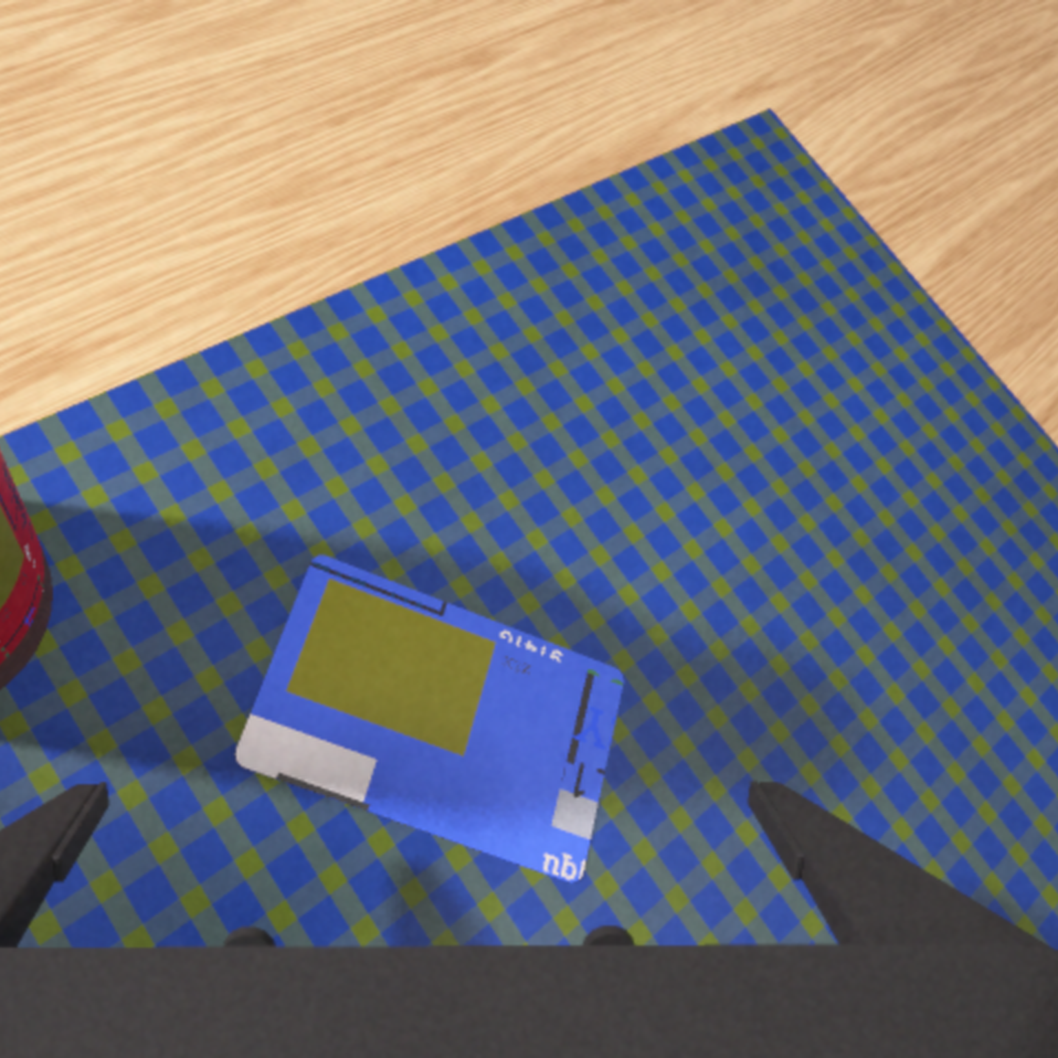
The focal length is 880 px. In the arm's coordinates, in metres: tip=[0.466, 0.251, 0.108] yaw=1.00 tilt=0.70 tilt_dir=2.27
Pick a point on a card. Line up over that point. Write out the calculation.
Card: pixel (436, 718)
Where the gripper would land if lowered straight down: (353, 820)
Gap right in the image ~ 0.020 m
Gap up in the image ~ 0.023 m
Image right, in the arm's axes = (cos(yaw), sin(yaw)) = (cos(1.00), sin(1.00)) = (0.540, 0.841)
Image up, in the arm's axes = (-sin(yaw), cos(yaw)) = (-0.841, 0.540)
Move = gap right * image right + gap up * image up = 0.020 * (0.540, 0.841) + 0.023 * (-0.841, 0.540) = (-0.009, 0.029) m
New position = tip + move = (0.466, 0.251) + (-0.009, 0.029) = (0.457, 0.280) m
Length of the move = sqrt((-0.009)**2 + 0.029**2) = 0.030 m
Lined up before the move (within 0.02 m)? 0.030 >= 0.02, so no
